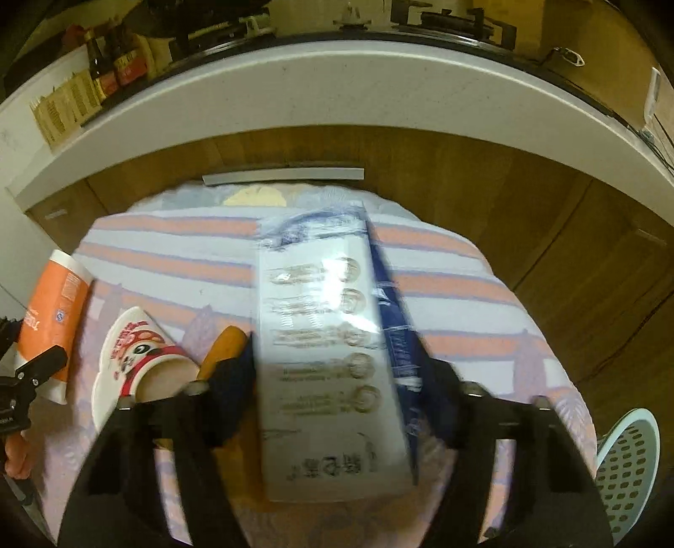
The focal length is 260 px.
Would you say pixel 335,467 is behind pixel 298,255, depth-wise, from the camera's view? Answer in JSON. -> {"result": false}
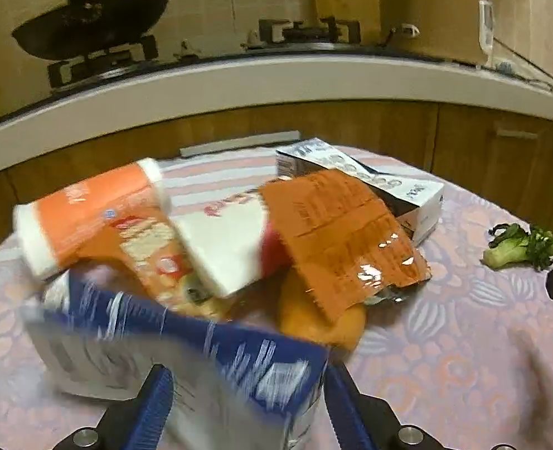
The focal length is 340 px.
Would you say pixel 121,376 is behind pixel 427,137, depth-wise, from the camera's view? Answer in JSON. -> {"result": false}
